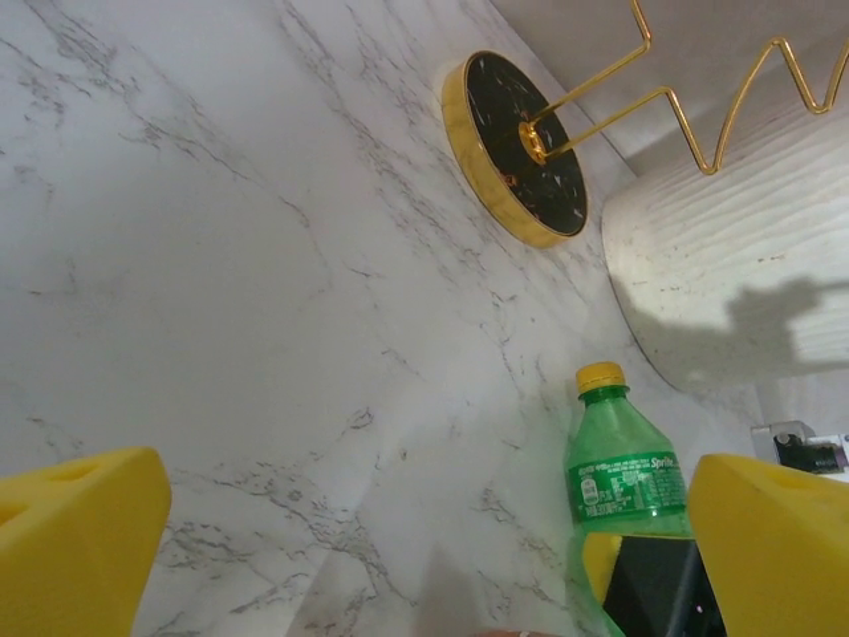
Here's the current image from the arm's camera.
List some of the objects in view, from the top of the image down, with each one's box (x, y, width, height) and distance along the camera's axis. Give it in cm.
black and yellow object: [442, 52, 146, 196]; 35.8 cm
white ribbed pot: [602, 98, 247, 292]; 39.1 cm
green plastic bottle: [565, 362, 126, 174]; 27.6 cm

